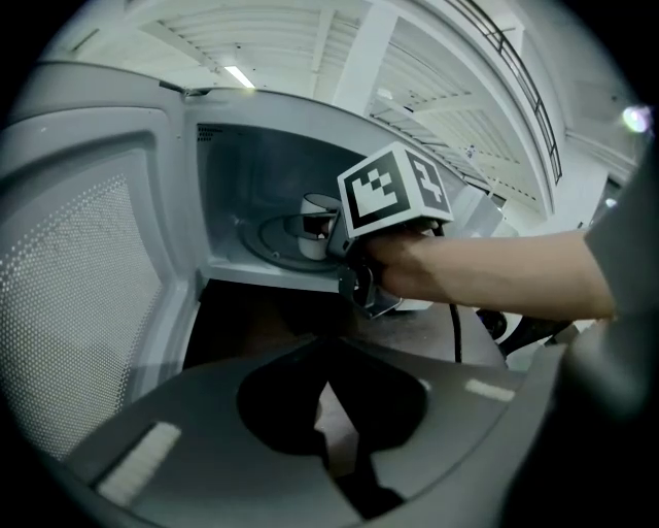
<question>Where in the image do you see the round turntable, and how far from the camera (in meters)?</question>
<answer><269, 238>, 0.272 m</answer>
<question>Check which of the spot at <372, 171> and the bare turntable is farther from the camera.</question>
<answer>No bare turntable visible.</answer>
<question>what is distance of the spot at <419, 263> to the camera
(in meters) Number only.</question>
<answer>0.112</answer>
